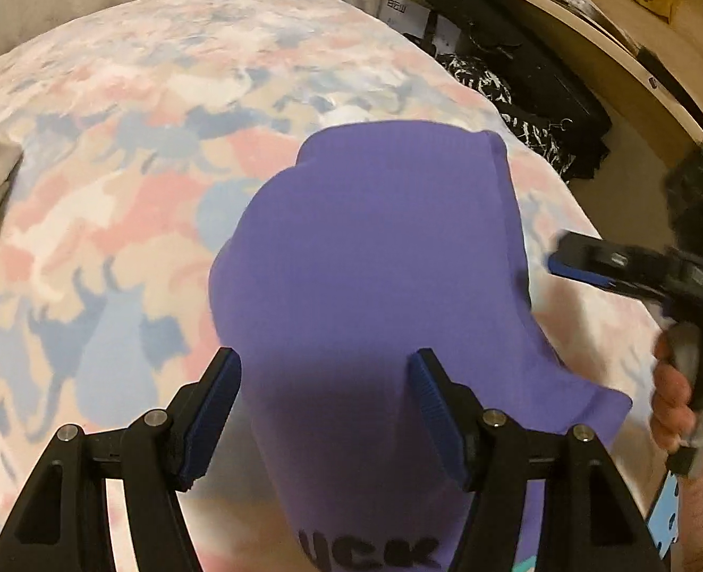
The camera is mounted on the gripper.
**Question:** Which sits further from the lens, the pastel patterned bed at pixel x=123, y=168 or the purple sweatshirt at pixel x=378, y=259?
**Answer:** The pastel patterned bed is further.

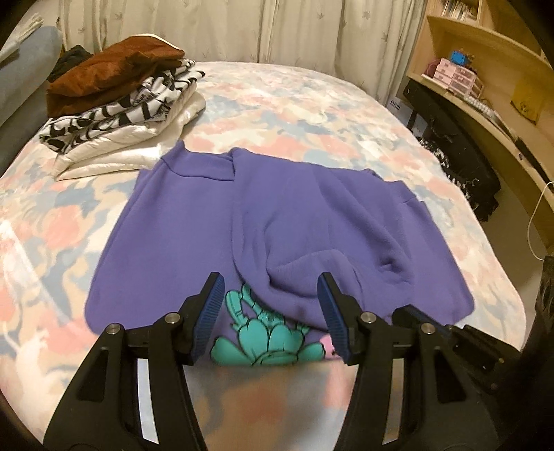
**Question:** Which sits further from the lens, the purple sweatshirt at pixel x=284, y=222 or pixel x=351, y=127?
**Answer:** Pixel x=351, y=127 is further.

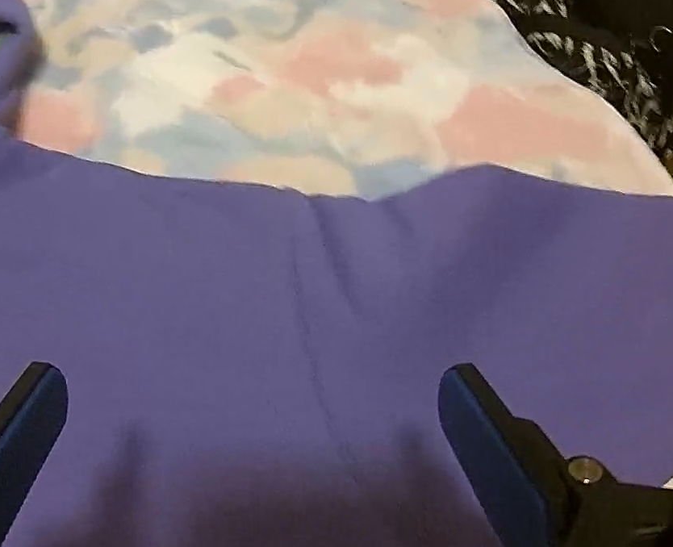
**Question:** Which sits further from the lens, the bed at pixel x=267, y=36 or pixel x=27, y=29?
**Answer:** The bed at pixel x=267, y=36 is further.

